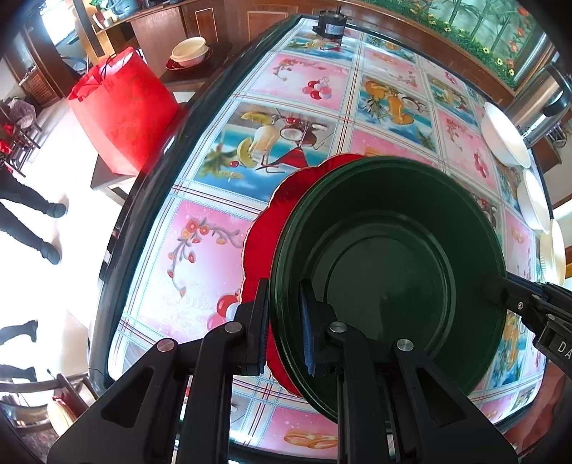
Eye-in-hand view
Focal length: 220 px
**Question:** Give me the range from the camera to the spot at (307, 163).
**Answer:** 21.3 cm

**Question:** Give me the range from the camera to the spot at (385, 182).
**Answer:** 13.8 cm

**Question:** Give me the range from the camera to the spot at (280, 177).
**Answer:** 20.7 cm

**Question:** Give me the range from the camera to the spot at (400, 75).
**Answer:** 28.5 cm

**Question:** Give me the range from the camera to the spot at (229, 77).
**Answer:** 25.1 cm

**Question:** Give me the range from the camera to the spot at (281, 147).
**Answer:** 21.7 cm

